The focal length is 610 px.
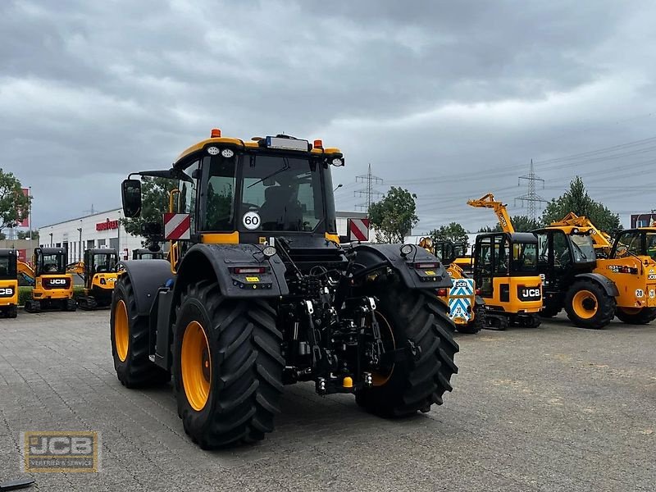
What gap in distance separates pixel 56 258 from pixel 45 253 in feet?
1.40

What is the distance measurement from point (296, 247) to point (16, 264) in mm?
16851

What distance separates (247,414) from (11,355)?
749cm

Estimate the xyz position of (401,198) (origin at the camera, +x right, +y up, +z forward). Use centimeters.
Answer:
(467, 305, 3878)

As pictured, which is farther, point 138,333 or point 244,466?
point 138,333

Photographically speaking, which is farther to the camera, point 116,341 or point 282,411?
point 116,341

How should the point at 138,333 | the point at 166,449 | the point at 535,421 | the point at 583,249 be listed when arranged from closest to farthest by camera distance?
1. the point at 166,449
2. the point at 535,421
3. the point at 138,333
4. the point at 583,249

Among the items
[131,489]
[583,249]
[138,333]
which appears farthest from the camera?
[583,249]

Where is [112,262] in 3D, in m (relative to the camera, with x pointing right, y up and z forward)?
(-8.56, -0.67, 24.25)

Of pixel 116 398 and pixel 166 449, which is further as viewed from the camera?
pixel 116 398

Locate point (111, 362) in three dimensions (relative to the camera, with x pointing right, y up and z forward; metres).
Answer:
(-3.38, -1.82, 9.52)

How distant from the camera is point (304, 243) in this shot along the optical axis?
6.16m

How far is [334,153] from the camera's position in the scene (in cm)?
650

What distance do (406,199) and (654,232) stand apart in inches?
932

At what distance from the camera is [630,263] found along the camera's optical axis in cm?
1480

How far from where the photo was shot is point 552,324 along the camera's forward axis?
15656 mm

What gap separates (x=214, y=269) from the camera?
4.89 meters

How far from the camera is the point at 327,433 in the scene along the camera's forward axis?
5.45 metres

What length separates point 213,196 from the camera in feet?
19.9

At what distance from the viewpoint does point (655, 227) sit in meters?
15.7

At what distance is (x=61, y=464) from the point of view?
15.4 ft

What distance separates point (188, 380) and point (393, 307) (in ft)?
6.52

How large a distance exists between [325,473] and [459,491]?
0.97 m
